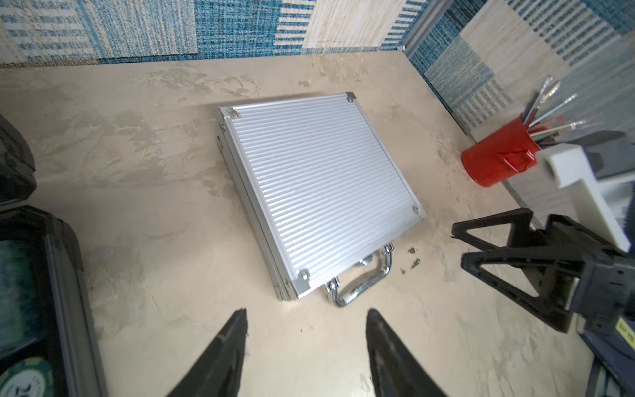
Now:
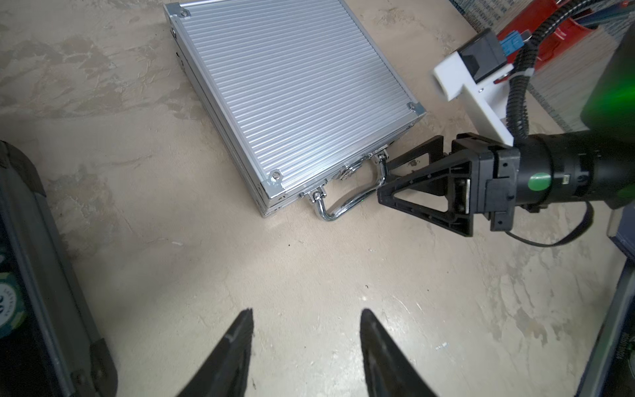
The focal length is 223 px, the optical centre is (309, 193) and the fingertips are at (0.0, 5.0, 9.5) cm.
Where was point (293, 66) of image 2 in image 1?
[321, 167]
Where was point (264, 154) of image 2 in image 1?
[295, 252]
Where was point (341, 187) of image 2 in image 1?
[349, 272]
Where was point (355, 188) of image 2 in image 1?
[361, 273]
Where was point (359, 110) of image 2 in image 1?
[374, 211]
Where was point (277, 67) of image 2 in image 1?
[309, 168]
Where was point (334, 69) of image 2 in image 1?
[354, 172]
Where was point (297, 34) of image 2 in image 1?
[325, 138]
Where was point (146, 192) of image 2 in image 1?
[175, 268]
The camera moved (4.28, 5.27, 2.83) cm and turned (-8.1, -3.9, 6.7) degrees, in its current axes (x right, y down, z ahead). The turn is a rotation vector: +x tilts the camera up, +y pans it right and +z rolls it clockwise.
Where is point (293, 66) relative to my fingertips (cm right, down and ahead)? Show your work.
Same point in image 1: (321, 167)
Lens distortion: small, but non-square pixels can throw off triangulation
Depth: about 22.4 cm
Right of the camera: about -1.5 cm
Down from the camera: about -12.0 cm
From the fingertips = (right, down, depth) - fingertips = (-1.5, -12.0, 22.4) - (0.0, 5.0, 9.5) = (-1.5, -17.0, 12.9) cm
If I closed now, would that point be between the fingertips? no
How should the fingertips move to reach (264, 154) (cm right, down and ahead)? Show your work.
Same point in image 1: (295, 252)
Lens distortion: small, but non-square pixels can throw off triangulation
Depth: about 18.6 cm
Right of the camera: about -3.7 cm
Down from the camera: about -3.0 cm
From the fingertips = (right, down, depth) - fingertips = (-3.7, -3.0, 18.6) - (0.0, 5.0, 9.5) = (-3.7, -8.0, 9.1) cm
If I closed now, would that point be between the fingertips? no
